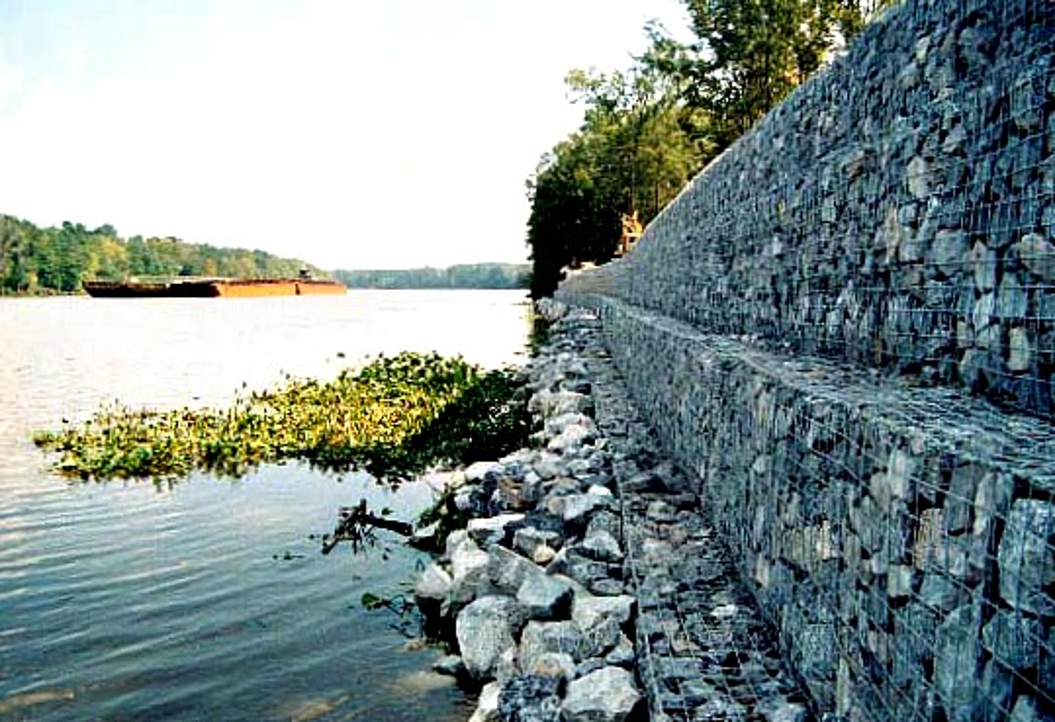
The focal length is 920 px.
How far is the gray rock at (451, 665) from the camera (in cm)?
602.0
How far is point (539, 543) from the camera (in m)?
6.859
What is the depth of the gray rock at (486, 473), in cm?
980.5
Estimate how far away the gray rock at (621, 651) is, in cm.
451.2
